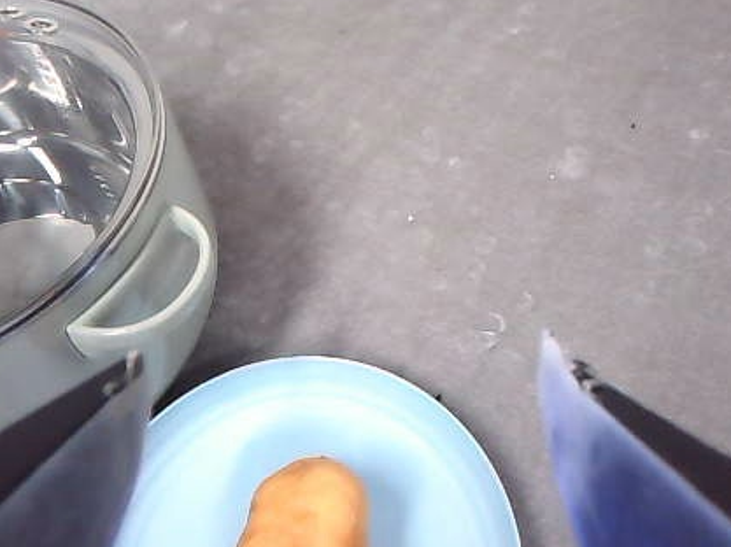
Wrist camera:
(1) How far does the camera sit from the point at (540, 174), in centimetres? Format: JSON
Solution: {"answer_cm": 51}
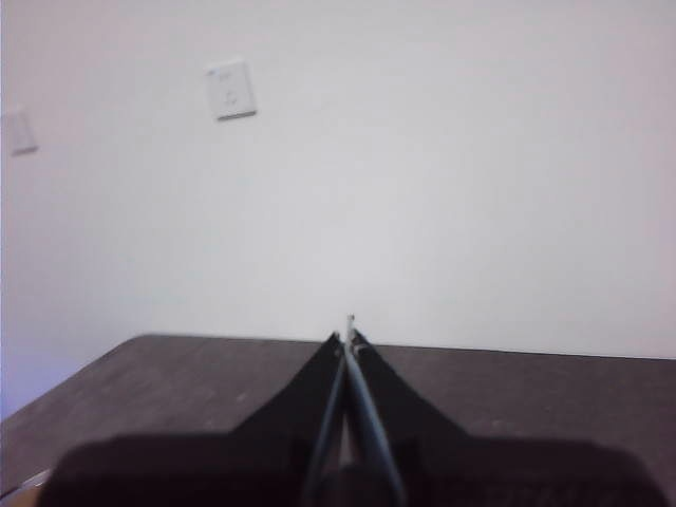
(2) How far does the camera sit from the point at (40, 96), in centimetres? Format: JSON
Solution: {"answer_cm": 103}
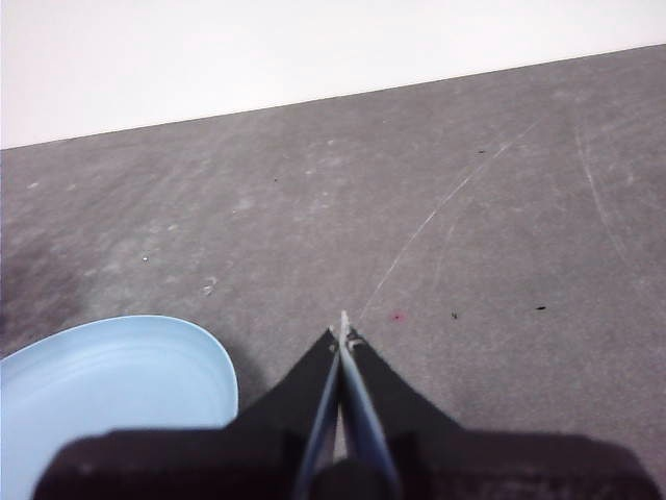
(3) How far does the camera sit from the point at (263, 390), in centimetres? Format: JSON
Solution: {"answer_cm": 28}
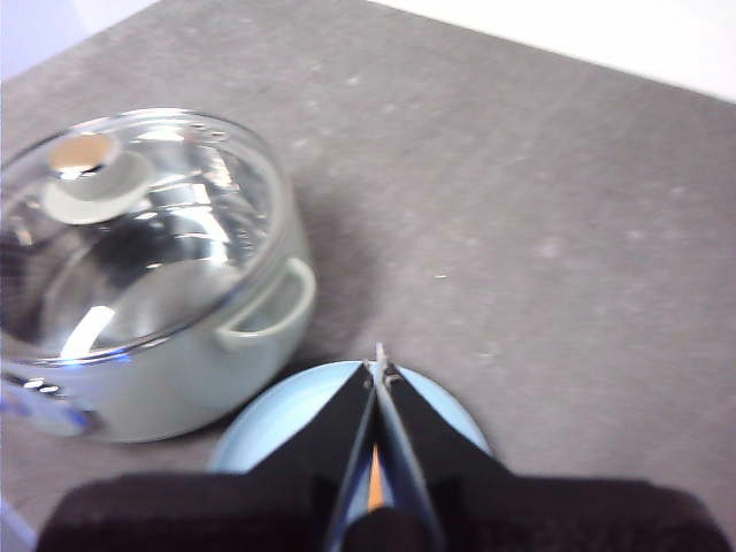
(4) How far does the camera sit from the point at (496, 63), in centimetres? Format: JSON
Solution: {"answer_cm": 71}
